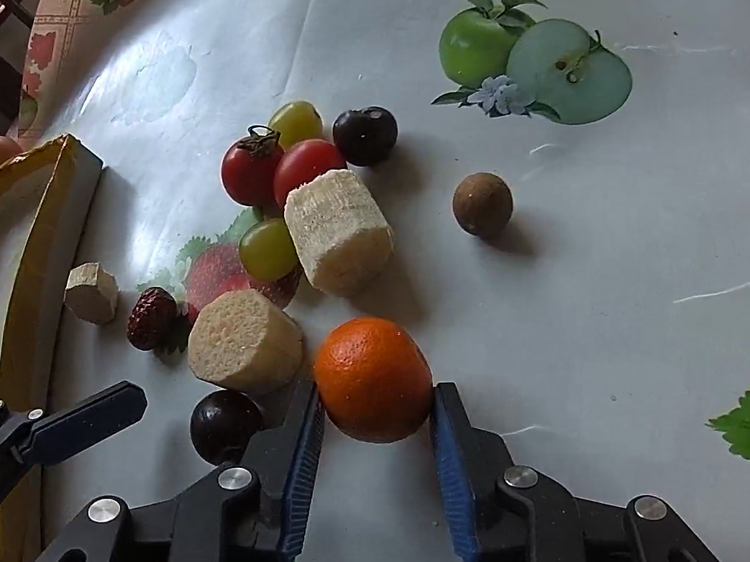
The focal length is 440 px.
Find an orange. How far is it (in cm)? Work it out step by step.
Pixel: (372, 379)
Edge pixels: (353, 318), (394, 441)
Size in the image = √((394 - 353)² + (441 - 318)²) = 130 px
Physical size ≈ 3.4 cm
Distance = focal length · physical size / size in the image = 440 · 3.4 / 130 = 11.5 cm
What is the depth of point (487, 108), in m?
0.176
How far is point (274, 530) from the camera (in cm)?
6.7
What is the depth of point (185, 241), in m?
0.209
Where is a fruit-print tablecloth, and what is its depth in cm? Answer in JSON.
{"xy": [649, 231], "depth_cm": 13.5}
